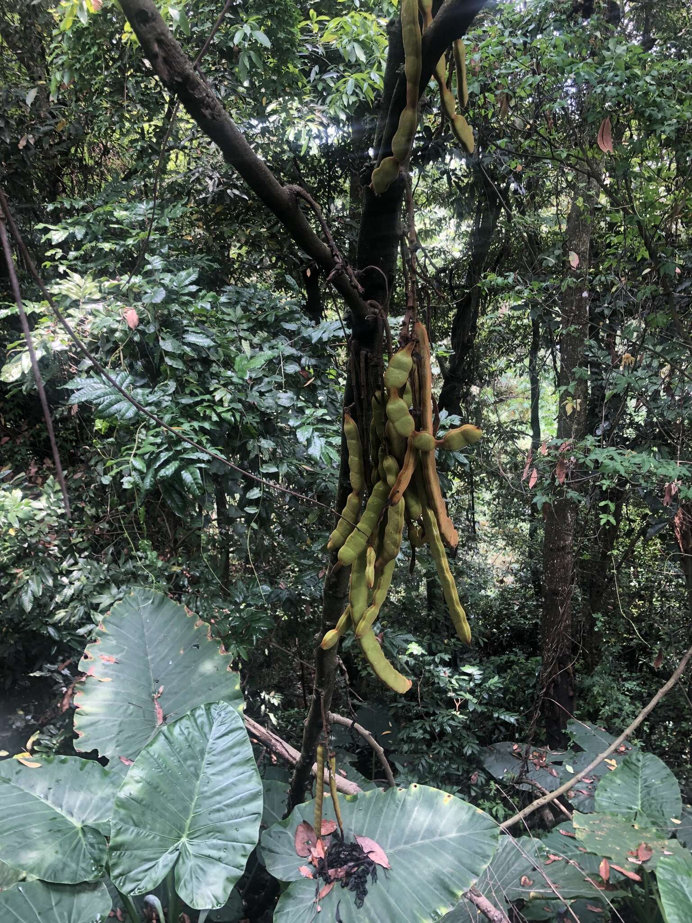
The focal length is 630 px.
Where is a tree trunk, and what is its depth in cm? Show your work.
Position in the image: (564, 502)
Endpoints: (554, 747), (582, 184)
Size in the image = sqrt((582 - 554)**2 + (747 - 184)**2) = 564 px
Actual size ~ 301.4 cm
Depth = focal length * actual size / size in the image = 630 * 301.4 / 564 = 336.7 cm
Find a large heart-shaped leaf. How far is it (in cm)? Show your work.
Position in the image: (189, 810)
Endpoints: (150, 889), (224, 702)
Size in the image = sqrt((224 - 150)**2 + (889 - 702)**2) = 201 px
Actual size ~ 43.8 cm
Depth = focal length * actual size / size in the image = 630 * 43.8 / 201 = 137.3 cm
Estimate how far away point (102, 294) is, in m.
2.000
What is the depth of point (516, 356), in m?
4.389
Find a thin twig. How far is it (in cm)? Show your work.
Position in the image: (293, 754)
Endpoints: (243, 719), (359, 794)
Size in the image = sqrt((359 - 243)**2 + (794 - 719)**2) = 138 px
Actual size ~ 39.8 cm
Depth = focal length * actual size / size in the image = 630 * 39.8 / 138 = 181.7 cm
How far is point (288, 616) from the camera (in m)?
2.387
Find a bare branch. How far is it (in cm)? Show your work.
Position in the image: (368, 740)
Endpoints: (332, 712), (396, 783)
Size in the image = sqrt((396 - 332)**2 + (783 - 712)**2) = 96 px
Actual size ~ 24.6 cm
Depth = focal length * actual size / size in the image = 630 * 24.6 / 96 = 161.4 cm
